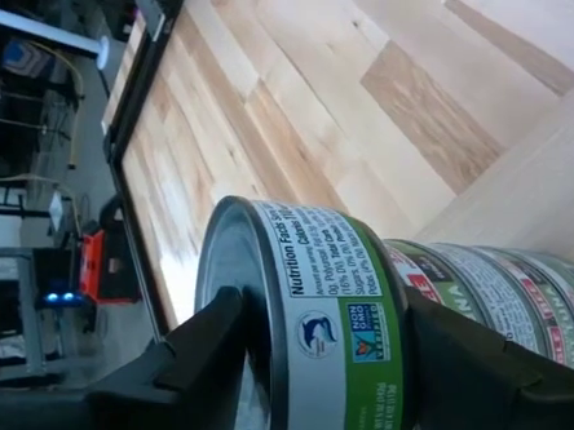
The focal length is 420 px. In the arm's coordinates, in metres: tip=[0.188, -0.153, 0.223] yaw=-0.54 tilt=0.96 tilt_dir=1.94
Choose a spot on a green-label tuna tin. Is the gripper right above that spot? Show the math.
Green-label tuna tin: pixel (296, 253)
Going straight down, the gripper lands at: (572, 310)
Offset right in the picture ~ 0.010 m (measured parallel to the ground, though from here the point appears left of the landing spot)
Offset up in the picture ~ 0.012 m
Picture right, in the arm's axes = (cos(yaw), sin(yaw)) = (cos(-0.54), sin(-0.54)) = (0.858, -0.514)
Picture up, in the arm's axes = (-sin(yaw), cos(yaw)) = (0.514, 0.858)
Move = offset right * picture right + offset up * picture up = 0.010 * (0.858, -0.514) + 0.012 * (0.514, 0.858) = (0.015, 0.005) m
New position = tip + move = (0.188, -0.153) + (0.015, 0.005) = (0.203, -0.148) m
Distance to move = sqrt(0.015**2 + 0.005**2) = 0.016 m
Lined up (within 0.02 m)? 0.016 < 0.02, so yes
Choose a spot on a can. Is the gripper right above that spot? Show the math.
Can: pixel (552, 310)
Going straight down, the gripper lands at: (572, 310)
Offset right in the picture ~ 0.024 m (measured parallel to the ground, though from here the point appears left of the landing spot)
Offset up in the picture ~ -0.001 m
Picture right, in the arm's axes = (cos(yaw), sin(yaw)) = (cos(-0.54), sin(-0.54)) = (0.858, -0.514)
Picture up, in the arm's axes = (-sin(yaw), cos(yaw)) = (0.514, 0.858)
Move = offset right * picture right + offset up * picture up = 0.024 * (0.858, -0.514) + (-0.001) * (0.514, 0.858) = (0.020, -0.013) m
New position = tip + move = (0.188, -0.153) + (0.020, -0.013) = (0.208, -0.166) m
Distance to move = sqrt(0.020**2 + (-0.013)**2) = 0.024 m
Lined up (within 0.02 m)? 0.024 >= 0.02, so no
